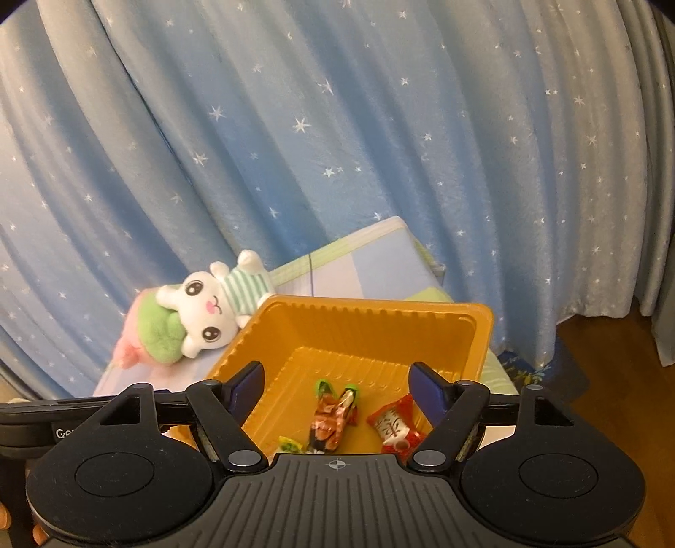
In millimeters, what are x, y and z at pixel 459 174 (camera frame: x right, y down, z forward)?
(272, -261, 630)

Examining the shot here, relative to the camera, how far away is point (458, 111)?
541mm

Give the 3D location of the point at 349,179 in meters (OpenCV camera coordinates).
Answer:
(0.024, -0.208, 0.563)

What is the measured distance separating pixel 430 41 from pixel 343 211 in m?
0.40

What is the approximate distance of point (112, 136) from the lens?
422mm

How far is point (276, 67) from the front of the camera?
17.17 inches

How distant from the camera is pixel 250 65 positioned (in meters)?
0.44

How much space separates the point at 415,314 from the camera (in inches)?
10.39

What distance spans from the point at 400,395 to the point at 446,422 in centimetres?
22.3

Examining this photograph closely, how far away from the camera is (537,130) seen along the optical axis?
1.797 ft

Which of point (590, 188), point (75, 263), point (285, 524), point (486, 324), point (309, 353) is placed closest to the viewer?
point (285, 524)

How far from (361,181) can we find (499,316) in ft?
2.10

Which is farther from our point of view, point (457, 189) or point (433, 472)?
point (457, 189)

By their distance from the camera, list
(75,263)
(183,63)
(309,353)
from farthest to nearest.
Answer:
(75,263) → (183,63) → (309,353)

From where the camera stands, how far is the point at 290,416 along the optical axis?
1.058ft

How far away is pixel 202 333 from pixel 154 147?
36.5cm

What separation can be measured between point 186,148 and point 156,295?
0.28m

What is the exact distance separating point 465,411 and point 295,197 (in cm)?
61.9

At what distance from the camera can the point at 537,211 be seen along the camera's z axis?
0.57 m

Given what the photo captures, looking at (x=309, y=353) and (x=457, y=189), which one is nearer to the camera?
(x=309, y=353)

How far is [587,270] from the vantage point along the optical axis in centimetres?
83.9

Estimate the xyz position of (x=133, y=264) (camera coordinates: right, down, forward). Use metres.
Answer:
(-0.502, -0.068, 0.667)

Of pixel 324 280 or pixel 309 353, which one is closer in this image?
pixel 309 353
